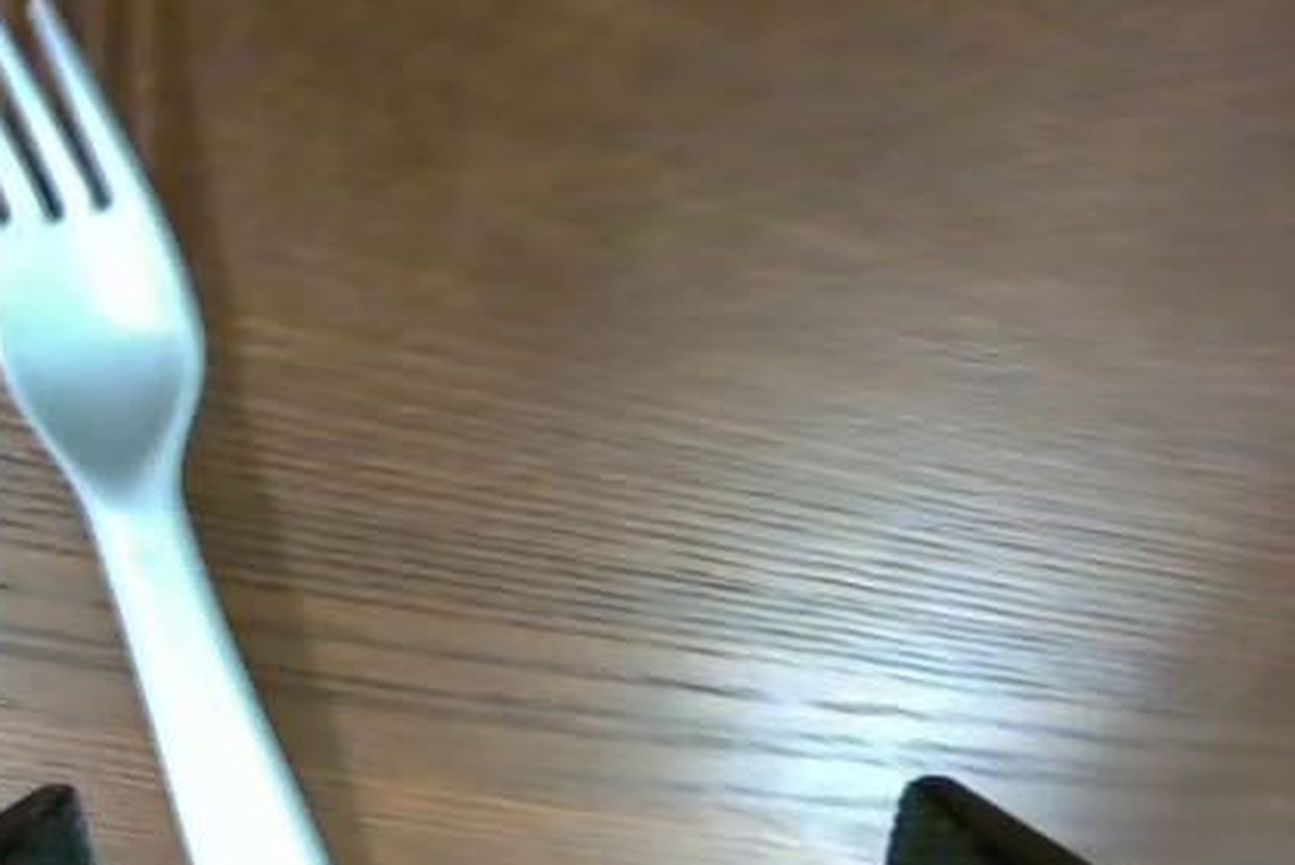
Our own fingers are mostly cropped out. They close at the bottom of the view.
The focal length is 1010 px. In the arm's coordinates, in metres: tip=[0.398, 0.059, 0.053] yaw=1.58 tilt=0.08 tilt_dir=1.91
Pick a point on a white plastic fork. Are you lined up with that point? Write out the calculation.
White plastic fork: at (72, 271)
Going straight down, the gripper lands at: (470, 542)
Error right in the picture ≈ -0.048 m
Error up in the picture ≈ 0.043 m
Picture right, in the arm's axes = (cos(yaw), sin(yaw)) = (cos(1.58), sin(1.58)) = (-0.009, 1.000)
Picture up, in the arm's axes = (-sin(yaw), cos(yaw)) = (-1.000, -0.009)
Move = error right × picture right + error up × picture up = -0.048 × (-0.009, 1.000) + 0.043 × (-1.000, -0.009) = (-0.043, -0.048) m
New position = tip + move = (0.398, 0.059) + (-0.043, -0.048) = (0.355, 0.011) m
Distance to move = √((-0.043)² + (-0.048)²) = 0.064 m
Lined up (within 0.02 m)? 0.064 ≥ 0.02, so no
